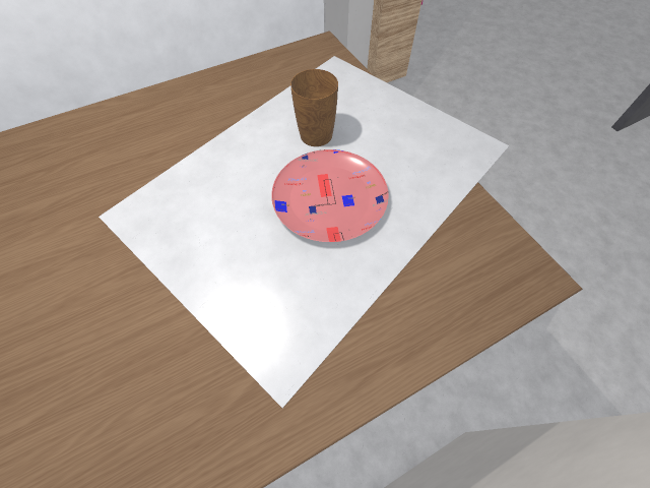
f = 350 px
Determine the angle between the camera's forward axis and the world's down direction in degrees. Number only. 30
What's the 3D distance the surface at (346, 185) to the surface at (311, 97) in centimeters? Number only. 18.4
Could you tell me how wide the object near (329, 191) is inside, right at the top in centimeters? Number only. 19.5
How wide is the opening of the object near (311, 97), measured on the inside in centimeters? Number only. 7.8
